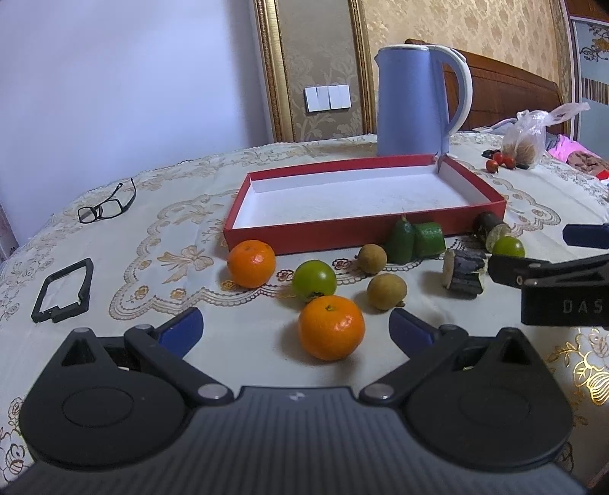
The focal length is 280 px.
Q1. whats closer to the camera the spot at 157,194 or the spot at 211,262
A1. spot at 211,262

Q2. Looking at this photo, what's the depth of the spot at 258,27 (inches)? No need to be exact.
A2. 29

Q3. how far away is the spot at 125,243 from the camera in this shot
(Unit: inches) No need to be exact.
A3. 14

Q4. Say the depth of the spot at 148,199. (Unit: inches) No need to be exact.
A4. 20

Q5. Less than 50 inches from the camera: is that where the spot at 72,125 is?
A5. Yes.

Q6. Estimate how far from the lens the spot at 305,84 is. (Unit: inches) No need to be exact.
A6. 35

